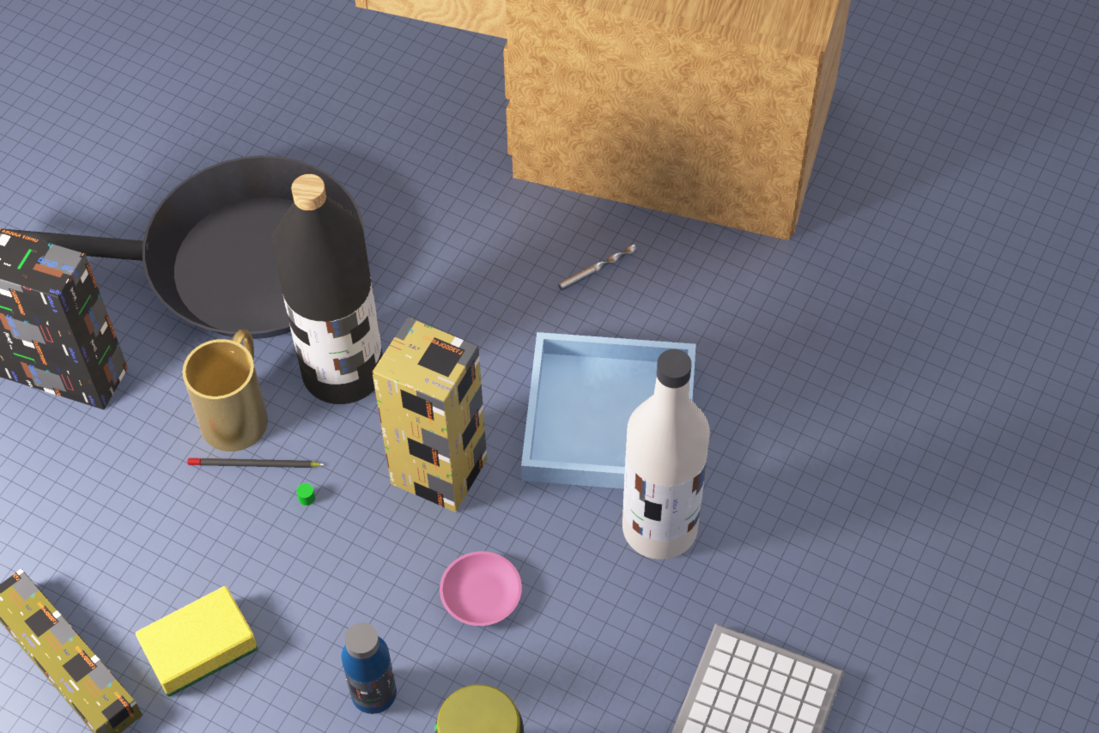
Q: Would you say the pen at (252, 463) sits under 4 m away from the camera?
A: yes
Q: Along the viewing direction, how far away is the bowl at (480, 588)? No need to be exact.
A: The depth is 1.8 m.
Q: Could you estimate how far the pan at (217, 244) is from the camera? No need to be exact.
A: I'd estimate 2.0 m.
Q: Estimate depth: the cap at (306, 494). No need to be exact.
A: It's about 1.9 m away.
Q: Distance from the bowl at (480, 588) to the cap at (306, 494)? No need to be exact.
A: The distance is about 0.2 m.
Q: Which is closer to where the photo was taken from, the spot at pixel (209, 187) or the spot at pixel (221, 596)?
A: I'd say the spot at pixel (221, 596).
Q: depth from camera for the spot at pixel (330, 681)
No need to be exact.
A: About 1.8 m.
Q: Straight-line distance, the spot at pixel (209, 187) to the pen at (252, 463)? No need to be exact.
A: About 0.4 m.
